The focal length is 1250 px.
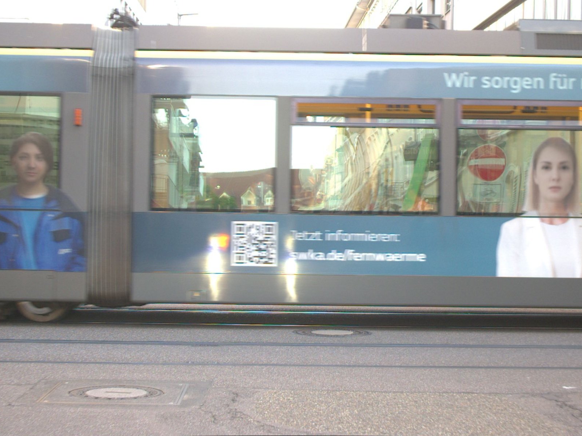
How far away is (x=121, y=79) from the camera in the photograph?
13.5 meters

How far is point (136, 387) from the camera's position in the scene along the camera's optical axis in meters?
9.83

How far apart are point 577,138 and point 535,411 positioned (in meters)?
5.05

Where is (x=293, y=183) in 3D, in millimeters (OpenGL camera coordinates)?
(24, 377, -13748)

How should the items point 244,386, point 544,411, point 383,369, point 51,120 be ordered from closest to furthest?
1. point 544,411
2. point 244,386
3. point 383,369
4. point 51,120

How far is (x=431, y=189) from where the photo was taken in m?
13.5

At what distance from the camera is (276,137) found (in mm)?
15973

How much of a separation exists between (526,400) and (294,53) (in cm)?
543

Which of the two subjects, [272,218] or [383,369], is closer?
[383,369]

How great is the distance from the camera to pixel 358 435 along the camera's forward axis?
314 inches

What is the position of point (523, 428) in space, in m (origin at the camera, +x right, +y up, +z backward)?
(1.56, -1.41, -8.37)

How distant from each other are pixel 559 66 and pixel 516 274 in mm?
2303

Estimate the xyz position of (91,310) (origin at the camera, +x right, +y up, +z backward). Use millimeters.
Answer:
(-2229, -1030, -13908)

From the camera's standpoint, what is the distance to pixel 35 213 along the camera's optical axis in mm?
13349

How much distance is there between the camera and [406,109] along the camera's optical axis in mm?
13490

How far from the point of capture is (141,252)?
13512 mm

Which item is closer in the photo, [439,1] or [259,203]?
[259,203]

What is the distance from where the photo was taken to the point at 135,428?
811 centimetres

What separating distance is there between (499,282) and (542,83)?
218cm

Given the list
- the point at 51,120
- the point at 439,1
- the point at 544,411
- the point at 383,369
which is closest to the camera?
the point at 544,411

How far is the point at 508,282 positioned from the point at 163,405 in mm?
5619

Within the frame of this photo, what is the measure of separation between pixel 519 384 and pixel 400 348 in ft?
7.84

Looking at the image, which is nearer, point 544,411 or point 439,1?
point 544,411
